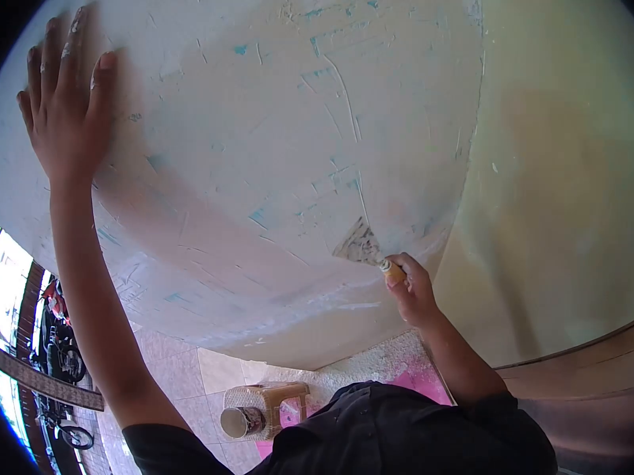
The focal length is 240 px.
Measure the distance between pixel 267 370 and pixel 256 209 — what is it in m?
1.50

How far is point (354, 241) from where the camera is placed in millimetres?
291

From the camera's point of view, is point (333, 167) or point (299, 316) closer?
point (333, 167)

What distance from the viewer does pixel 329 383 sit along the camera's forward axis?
1.30m

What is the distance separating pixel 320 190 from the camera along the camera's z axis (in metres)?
0.29

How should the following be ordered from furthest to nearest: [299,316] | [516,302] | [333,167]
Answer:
[299,316] > [516,302] > [333,167]

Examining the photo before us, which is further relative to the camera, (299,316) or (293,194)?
(299,316)

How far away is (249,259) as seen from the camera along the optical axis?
1.126 ft

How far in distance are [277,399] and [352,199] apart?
1089 millimetres

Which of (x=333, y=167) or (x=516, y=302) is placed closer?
(x=333, y=167)

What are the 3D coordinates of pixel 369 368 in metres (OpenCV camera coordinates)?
(0.305, 0.799, 1.296)

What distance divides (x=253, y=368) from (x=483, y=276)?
5.061 ft

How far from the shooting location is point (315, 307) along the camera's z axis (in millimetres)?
550

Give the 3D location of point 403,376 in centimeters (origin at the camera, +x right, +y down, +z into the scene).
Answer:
(50.5, 83.7, 120.9)

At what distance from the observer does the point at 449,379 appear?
12.64 inches

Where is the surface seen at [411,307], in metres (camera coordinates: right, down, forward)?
(0.136, 0.102, 0.322)

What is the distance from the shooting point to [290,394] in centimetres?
110.7

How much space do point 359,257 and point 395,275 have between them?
0.07m

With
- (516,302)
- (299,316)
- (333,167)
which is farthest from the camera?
(299,316)

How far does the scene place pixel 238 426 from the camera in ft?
2.63

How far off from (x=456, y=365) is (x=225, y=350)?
1.866 ft

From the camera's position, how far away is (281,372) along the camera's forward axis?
1393mm

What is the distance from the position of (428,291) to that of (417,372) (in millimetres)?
1215
